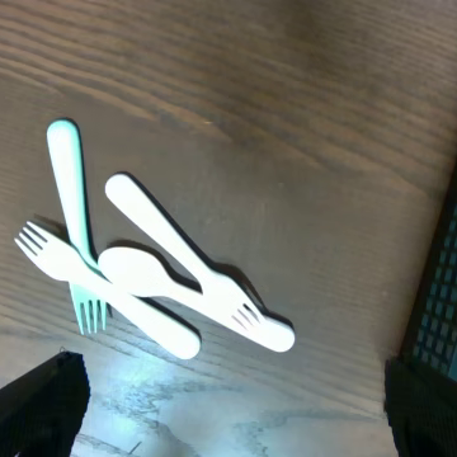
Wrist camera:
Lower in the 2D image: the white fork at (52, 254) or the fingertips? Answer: The fingertips
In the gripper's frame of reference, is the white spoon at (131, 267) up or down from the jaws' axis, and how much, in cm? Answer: Down: 8.9 cm
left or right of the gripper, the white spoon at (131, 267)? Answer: Left
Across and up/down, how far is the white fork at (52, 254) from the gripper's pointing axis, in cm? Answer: Left: 13.0 cm, down: 7.6 cm
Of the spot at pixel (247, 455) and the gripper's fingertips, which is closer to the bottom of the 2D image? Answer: The spot at pixel (247, 455)
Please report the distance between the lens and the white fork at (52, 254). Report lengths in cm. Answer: 30.0 cm
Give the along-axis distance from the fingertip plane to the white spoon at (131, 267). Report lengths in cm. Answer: 19.3 cm
